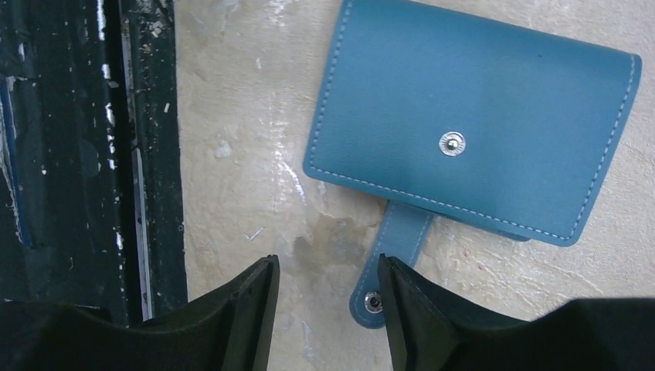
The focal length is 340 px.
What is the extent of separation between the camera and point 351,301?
0.510ft

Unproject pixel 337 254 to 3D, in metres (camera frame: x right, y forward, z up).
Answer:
(0.002, 0.167, -0.032)

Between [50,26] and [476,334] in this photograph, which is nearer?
[476,334]

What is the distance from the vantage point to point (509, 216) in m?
0.12

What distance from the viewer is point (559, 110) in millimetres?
114

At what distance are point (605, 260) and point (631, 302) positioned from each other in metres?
0.14

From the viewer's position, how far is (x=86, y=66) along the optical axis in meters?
0.17

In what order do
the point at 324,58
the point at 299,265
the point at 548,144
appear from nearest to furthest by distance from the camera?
the point at 548,144
the point at 324,58
the point at 299,265

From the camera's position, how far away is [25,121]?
17.9 cm

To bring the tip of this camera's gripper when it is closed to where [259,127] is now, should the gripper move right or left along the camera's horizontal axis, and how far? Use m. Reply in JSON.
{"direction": "left", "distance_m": 0.033}

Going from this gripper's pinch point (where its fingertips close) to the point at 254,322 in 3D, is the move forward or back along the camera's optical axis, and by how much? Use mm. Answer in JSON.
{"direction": "back", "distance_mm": 49}

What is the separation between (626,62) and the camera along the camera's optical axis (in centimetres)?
11.1

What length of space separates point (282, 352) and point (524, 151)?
156mm

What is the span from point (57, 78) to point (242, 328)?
0.569 feet

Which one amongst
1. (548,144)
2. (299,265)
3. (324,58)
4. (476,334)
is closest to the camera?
(476,334)

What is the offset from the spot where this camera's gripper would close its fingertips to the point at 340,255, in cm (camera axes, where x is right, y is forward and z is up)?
(0.6, 2.1, 0.3)

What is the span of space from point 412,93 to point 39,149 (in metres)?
0.20

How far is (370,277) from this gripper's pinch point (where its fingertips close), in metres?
0.02

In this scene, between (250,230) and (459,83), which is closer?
(459,83)

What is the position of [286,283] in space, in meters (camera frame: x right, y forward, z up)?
(-0.024, 0.175, -0.049)

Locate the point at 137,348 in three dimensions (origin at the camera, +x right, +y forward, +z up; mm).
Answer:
(-26, 44, -21)

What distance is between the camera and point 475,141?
11.9 centimetres

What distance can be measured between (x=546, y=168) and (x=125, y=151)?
19.8cm

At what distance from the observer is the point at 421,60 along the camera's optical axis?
4.65 inches

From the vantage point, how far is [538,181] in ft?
0.39

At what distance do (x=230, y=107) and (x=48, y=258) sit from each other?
145 mm

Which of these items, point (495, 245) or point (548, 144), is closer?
point (548, 144)
